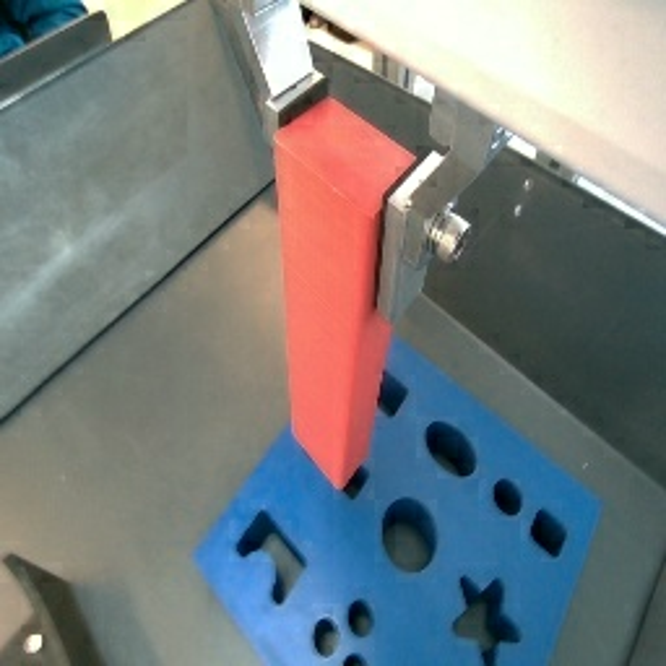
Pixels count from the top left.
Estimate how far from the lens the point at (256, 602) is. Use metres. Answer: 0.297
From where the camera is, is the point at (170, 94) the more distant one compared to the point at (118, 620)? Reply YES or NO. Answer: YES
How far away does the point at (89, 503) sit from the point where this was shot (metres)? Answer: 0.391
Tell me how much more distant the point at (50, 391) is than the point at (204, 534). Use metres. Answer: 0.081
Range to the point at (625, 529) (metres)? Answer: 0.352
